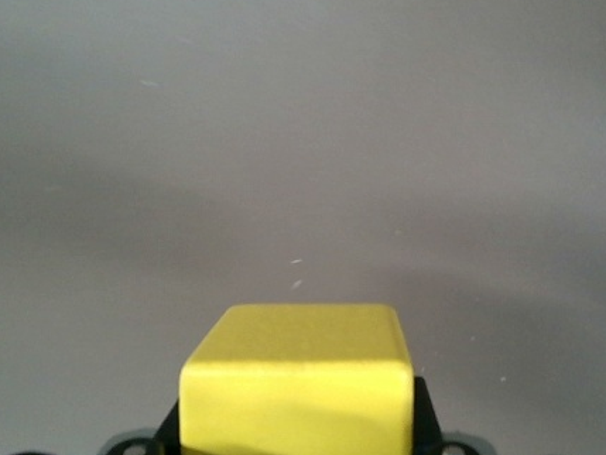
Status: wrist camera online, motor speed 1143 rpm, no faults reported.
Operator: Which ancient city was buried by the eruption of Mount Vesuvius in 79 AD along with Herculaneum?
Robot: Pompeii was buried by that eruption.
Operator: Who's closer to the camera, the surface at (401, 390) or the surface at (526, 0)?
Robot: The surface at (401, 390).
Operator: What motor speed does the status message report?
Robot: 1143 rpm
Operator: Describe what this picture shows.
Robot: A yellow, block-like object with black parts on either side sits at the bottom edge, in front of a plain grey surface with a few pale specks.
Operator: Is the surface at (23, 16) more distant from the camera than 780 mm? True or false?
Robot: False.
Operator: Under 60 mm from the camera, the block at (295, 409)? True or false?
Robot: False.
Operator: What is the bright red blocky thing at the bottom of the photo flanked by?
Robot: The blocky thing is yellow, not red, and it has black parts on either side.
